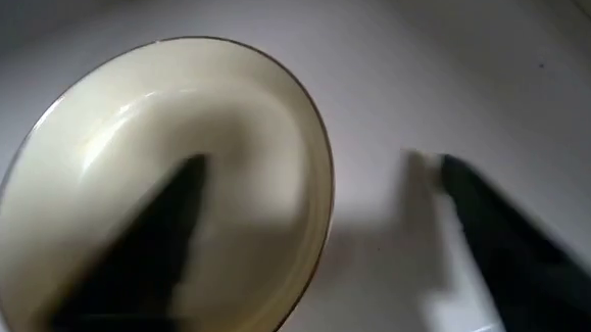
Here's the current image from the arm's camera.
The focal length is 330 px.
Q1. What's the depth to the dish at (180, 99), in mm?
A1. 178

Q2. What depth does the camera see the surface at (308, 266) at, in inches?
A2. 5.2

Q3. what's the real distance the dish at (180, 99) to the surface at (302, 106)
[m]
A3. 0.069

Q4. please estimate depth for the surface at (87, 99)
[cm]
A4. 17.2

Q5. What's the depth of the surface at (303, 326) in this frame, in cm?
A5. 13.1

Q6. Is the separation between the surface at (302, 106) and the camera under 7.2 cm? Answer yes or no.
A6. no

